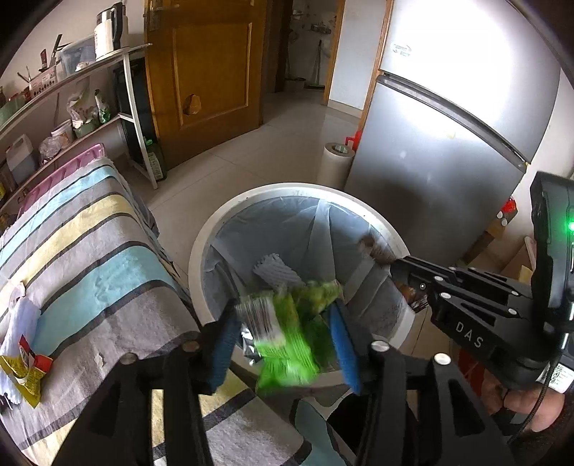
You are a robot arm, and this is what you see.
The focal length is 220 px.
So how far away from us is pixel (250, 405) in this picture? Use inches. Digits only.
4.1
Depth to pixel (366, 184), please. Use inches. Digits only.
25.9
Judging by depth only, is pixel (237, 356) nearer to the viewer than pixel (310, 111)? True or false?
True
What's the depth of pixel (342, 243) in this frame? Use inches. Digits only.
12.6
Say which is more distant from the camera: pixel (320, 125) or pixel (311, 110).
pixel (311, 110)
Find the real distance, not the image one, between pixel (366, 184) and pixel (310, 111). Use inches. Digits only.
65.9
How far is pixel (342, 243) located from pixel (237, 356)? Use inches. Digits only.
8.8
